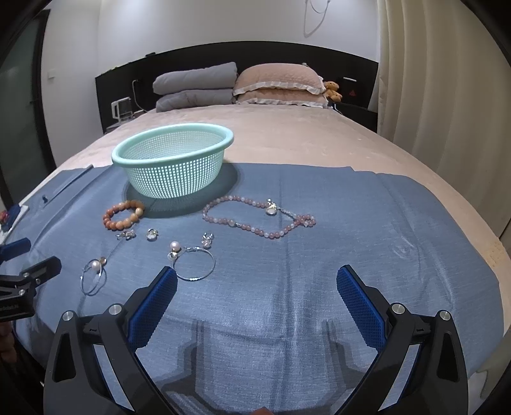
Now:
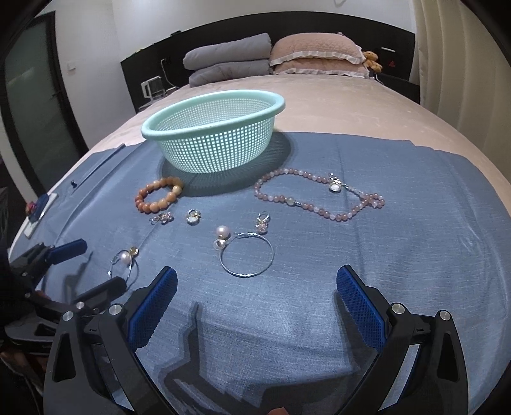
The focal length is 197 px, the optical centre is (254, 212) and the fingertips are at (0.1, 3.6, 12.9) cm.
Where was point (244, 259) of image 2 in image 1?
[192, 267]
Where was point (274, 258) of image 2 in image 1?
[215, 267]
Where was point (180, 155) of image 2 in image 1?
[143, 182]
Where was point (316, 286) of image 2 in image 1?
[249, 287]
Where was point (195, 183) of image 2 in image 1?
[155, 206]
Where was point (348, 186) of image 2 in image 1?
[283, 210]
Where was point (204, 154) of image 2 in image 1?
[162, 182]
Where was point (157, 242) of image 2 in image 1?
[123, 254]
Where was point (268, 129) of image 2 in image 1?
[217, 162]
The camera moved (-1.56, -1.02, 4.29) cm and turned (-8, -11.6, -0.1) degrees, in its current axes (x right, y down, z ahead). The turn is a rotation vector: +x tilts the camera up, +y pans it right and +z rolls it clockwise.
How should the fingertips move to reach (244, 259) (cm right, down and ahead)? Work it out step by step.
In image 1: (192, 267)
Lens distortion: too large to triangulate
Estimated depth ≈ 15.9 cm
Right of the camera = (x - centre x) × depth / focal length = (244 - 254) × 15.9 / 197 = -0.8 cm
Down from the camera = (y - centre y) × depth / focal length = (259 - 212) × 15.9 / 197 = 3.8 cm
From the fingertips = (right, down, depth) - fingertips = (-0.8, 3.8, 15.9) - (0.1, 3.6, 12.9) = (-0.9, 0.2, 3.0) cm
Between the fingers? no
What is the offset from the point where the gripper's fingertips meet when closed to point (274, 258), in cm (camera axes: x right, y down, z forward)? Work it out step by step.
In image 1: (215, 267)
Lens distortion: small
Corrected for the turn = (215, 267) rotated by (8, 11.6, 0.1) degrees = (256, 237)
Disparity in y = 237 - 258 = -21 px
Pixels from centre = 237 - 212 = 25 px
Depth = (focal length × move down - pixels from centre × move ahead) / disparity = (197 × (-1.02) - 25 × 4.29) / (-21) = (-200.94 - 107.25) / (-21) = -308.19 / (-21) = 14.7 cm
Right of the camera = (x - centre x) × depth / focal length = (274 - 254) × 14.7 / 197 = 1.5 cm
Down from the camera = (y - centre y) × depth / focal length = (258 - 212) × 14.7 / 197 = 3.4 cm
From the fingertips = (right, down, depth) - fingertips = (1.5, 3.4, 14.7) - (0.1, 3.6, 12.9) = (1.4, -0.2, 1.8) cm
Between the fingers? no
